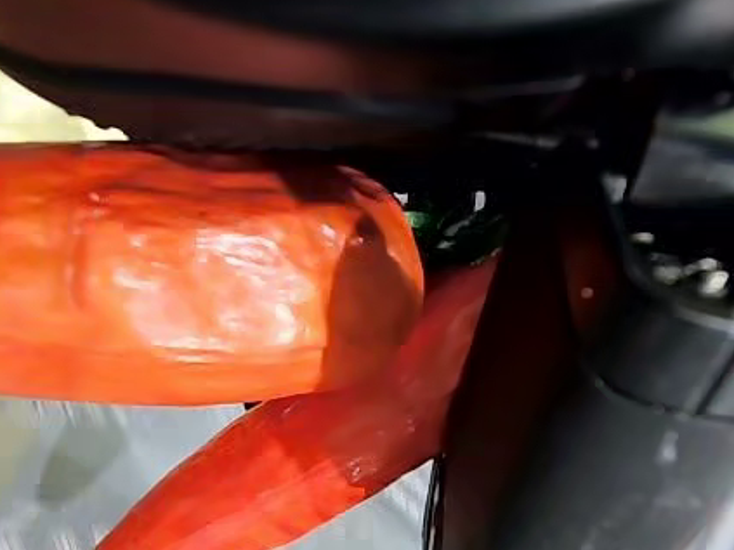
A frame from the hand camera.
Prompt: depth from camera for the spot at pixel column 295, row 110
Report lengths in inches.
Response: Its depth is about 2.5 inches.

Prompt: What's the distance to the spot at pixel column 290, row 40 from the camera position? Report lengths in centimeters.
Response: I'd say 5.3 centimeters.

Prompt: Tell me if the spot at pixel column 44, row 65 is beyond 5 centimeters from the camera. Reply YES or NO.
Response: YES

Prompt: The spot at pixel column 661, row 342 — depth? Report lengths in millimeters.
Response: 49 millimeters, roughly.

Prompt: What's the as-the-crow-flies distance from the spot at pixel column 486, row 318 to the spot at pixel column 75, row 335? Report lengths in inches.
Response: roughly 2.3 inches

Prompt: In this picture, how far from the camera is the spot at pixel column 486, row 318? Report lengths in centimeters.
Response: Roughly 7.4 centimeters.

